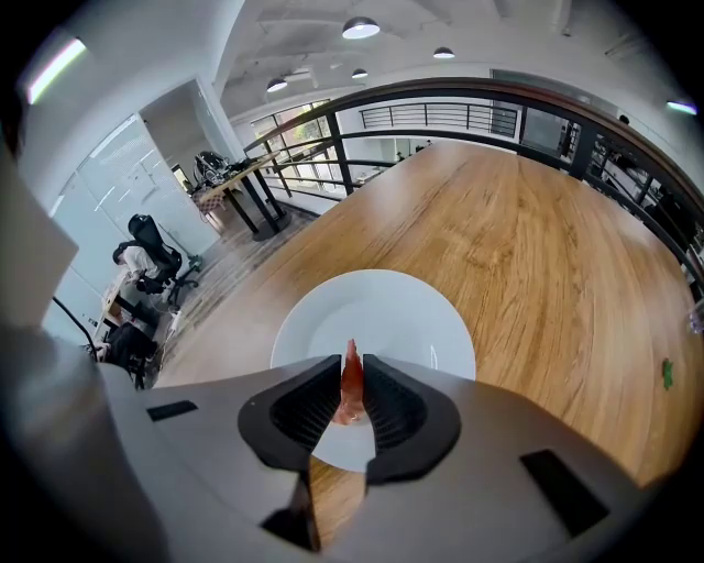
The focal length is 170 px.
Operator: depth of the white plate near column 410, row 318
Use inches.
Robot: Its depth is about 5.1 inches.
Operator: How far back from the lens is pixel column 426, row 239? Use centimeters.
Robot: Somewhere near 18.1 centimeters.
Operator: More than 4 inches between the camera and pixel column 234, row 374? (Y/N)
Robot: Y
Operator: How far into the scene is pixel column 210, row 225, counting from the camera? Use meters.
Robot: About 2.029 meters.
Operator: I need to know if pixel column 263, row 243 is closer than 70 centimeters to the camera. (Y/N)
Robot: N
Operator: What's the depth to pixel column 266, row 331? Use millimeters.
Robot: Depth: 159 millimeters.
